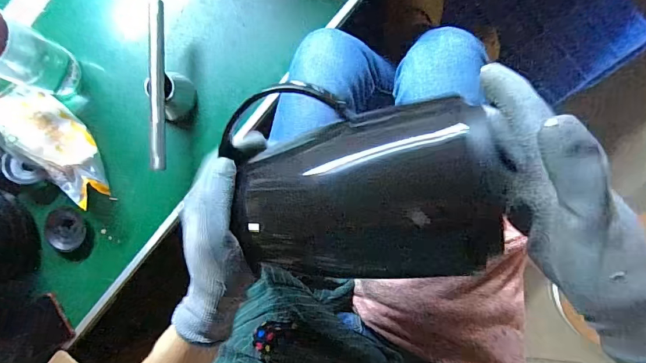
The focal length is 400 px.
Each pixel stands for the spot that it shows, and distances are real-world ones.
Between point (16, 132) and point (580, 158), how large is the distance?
0.58m

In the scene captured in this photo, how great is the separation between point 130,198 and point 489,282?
18.47 inches

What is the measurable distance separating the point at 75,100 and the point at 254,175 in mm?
372

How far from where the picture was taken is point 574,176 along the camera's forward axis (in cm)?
22.1

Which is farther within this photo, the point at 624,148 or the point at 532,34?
the point at 624,148

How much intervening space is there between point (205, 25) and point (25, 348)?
0.63 metres

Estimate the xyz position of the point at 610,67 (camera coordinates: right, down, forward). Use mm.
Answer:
(582, -229, 922)

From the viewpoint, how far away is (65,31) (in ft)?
1.72

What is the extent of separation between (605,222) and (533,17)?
872 millimetres

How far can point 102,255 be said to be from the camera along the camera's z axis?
1.727 ft

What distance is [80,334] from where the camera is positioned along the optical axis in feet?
1.66

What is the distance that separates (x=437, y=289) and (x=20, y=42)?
54.6cm

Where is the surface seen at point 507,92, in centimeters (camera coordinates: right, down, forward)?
(12.0, -5.8, 28.7)

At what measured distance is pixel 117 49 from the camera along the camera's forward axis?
0.54m

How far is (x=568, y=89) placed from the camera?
0.95 metres

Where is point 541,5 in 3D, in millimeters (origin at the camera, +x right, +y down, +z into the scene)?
(455, -370, 944)

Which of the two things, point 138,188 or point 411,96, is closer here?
point 411,96

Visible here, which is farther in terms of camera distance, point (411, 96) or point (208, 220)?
point (411, 96)

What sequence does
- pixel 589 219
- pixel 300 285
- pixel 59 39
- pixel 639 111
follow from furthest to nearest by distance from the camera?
pixel 639 111, pixel 59 39, pixel 300 285, pixel 589 219

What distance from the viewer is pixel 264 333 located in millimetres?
415

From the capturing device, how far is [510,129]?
0.29 meters

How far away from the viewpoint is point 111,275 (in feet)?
1.76

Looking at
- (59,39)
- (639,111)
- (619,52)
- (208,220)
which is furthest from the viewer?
(639,111)
